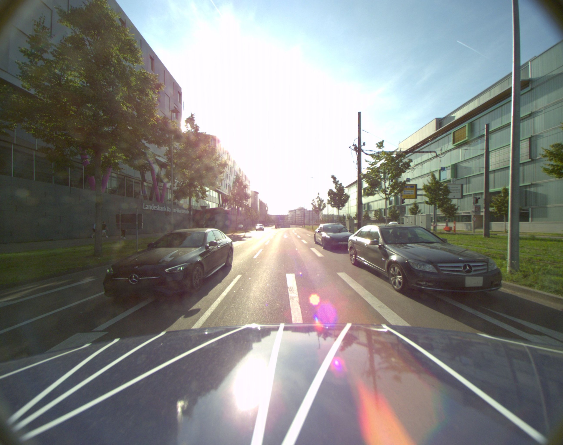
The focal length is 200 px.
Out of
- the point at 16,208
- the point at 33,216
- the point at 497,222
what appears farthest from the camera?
the point at 497,222

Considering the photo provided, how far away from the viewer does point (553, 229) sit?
27.7 metres

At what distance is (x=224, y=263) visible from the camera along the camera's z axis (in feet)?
22.7

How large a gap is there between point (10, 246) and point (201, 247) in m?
18.2

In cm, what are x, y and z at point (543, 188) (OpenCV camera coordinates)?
(3809, -529, 2891)

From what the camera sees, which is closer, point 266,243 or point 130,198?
point 266,243

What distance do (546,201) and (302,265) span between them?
42.9 metres

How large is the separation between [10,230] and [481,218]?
64607 millimetres

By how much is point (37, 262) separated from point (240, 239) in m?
13.6

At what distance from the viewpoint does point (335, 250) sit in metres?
11.2

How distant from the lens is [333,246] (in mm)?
10604

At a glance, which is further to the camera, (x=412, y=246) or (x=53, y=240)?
(x=53, y=240)

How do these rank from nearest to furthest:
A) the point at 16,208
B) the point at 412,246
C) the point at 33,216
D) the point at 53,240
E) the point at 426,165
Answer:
the point at 412,246
the point at 16,208
the point at 33,216
the point at 53,240
the point at 426,165

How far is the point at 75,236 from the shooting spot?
1888 cm

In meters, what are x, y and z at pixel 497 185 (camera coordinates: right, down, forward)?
(38.04, -7.02, 35.01)

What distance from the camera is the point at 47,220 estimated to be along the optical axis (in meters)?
16.6

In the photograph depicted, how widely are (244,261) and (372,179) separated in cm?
901

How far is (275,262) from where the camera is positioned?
8527 mm

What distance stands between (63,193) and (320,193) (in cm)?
3084

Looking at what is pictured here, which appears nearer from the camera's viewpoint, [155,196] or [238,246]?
[238,246]

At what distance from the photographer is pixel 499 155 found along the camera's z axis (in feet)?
113

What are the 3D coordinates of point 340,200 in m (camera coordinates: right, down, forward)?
(6.34, -2.60, 21.47)

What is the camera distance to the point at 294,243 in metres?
15.9
